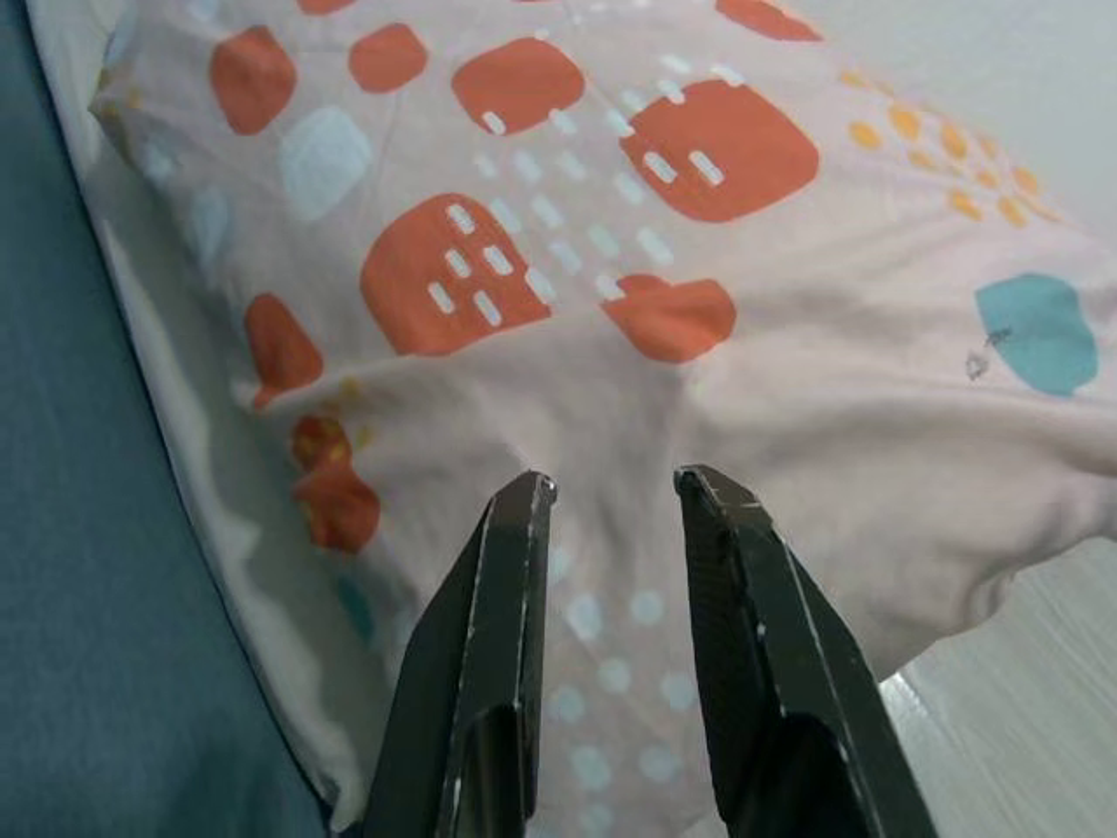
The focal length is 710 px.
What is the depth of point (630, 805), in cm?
23.7
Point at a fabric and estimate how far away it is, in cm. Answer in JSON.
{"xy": [137, 728], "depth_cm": 23.7}
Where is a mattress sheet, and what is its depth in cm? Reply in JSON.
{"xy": [1002, 714], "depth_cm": 71.1}
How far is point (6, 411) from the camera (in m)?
0.256
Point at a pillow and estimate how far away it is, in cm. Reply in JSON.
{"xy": [603, 245], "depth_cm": 26.3}
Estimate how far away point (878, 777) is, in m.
0.061
